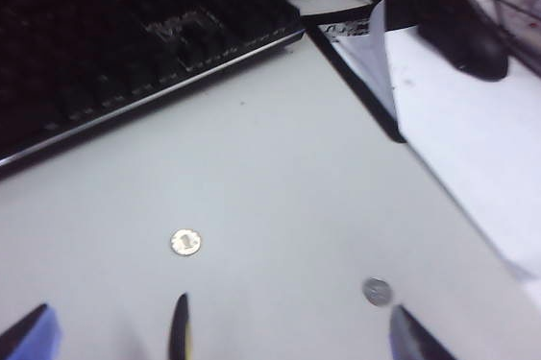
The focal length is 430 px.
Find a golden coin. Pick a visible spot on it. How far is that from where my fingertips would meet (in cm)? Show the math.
Where the fingertips would meet: at (220, 312), depth ≈ 9.5 cm
Golden coin: at (186, 241), depth ≈ 27.3 cm
Forward = object depth - fingertip depth = 27.3 - 9.5 = 17.8 cm
Right of the fingertips ≈ -3.8 cm
Down from the fingertips ≈ 2.7 cm
Distance = √(forward² + right² + down²) = √(17.8² + (-3.8)² + 2.7²) = 18.4 cm
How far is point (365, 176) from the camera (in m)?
0.339
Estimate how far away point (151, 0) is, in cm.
37.0
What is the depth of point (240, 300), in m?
0.254
